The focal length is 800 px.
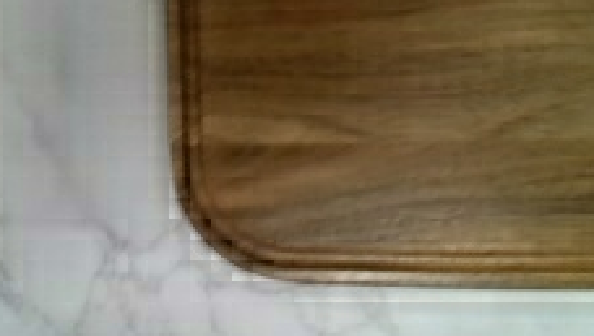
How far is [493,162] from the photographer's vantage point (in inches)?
14.55

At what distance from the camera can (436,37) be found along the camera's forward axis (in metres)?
0.373

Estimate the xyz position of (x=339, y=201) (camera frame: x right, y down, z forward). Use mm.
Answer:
(19, 15, 371)

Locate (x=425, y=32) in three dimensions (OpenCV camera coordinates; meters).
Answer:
(0.059, -0.062, 0.374)

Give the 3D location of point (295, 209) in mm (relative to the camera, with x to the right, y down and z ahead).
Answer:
(-1, 19, 372)

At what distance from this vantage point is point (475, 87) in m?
0.371

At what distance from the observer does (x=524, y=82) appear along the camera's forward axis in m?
0.371

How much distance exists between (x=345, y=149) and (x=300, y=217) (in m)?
0.037

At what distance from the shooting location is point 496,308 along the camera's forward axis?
38.0cm

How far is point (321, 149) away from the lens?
37.3 centimetres

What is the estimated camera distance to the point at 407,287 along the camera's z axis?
377 mm

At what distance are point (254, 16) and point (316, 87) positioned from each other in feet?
0.148

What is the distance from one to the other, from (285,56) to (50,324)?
174mm

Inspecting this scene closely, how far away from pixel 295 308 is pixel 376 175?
0.242 feet

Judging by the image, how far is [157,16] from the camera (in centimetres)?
39.3

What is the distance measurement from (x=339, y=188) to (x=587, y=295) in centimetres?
11.8

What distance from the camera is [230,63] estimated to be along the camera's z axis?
0.378m

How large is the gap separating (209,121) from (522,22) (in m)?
0.148
